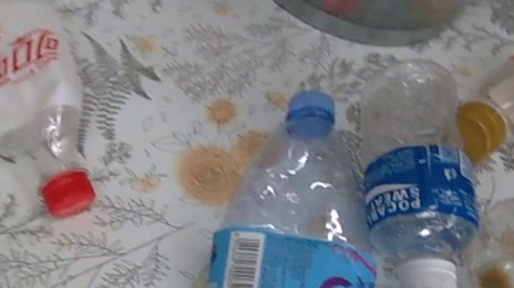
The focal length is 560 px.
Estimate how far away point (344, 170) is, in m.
0.333
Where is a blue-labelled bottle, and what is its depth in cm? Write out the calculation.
Pixel: (291, 275)
Edge pixels: (213, 246), (369, 256)
Apparent size = sqrt((369 - 213)^2 + (256 - 246)^2) = 156 px
Real size ≈ 8.5 cm
Depth = focal length * real size / apparent size = 560 * 8.5 / 156 = 30.5 cm
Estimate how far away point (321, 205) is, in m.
0.313
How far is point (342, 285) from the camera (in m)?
0.285
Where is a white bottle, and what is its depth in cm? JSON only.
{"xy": [7, 41], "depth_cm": 33.6}
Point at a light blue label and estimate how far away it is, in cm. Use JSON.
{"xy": [320, 280], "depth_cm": 28.3}
